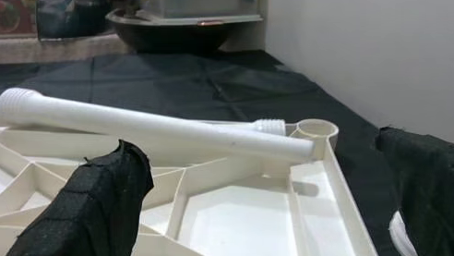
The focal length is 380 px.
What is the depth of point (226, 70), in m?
0.82
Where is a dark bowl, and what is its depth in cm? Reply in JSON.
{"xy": [148, 37], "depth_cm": 89.6}
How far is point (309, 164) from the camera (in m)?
0.46
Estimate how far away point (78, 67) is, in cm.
80.9
